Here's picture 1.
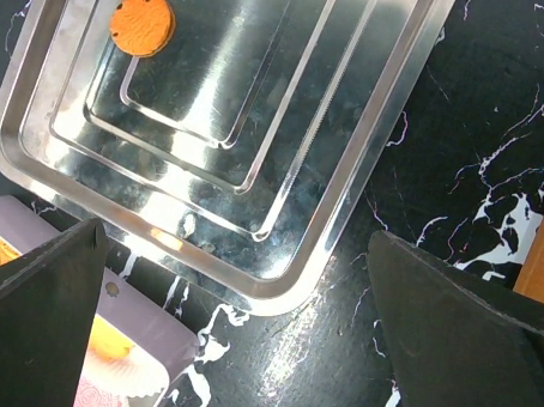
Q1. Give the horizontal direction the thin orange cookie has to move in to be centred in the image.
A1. right

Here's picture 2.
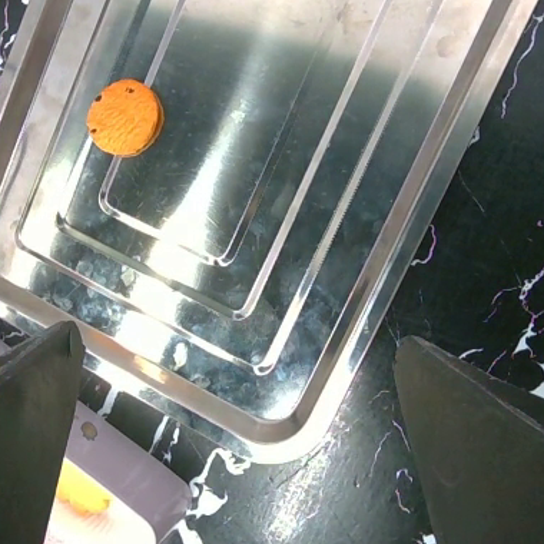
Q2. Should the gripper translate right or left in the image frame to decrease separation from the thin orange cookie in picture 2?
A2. left

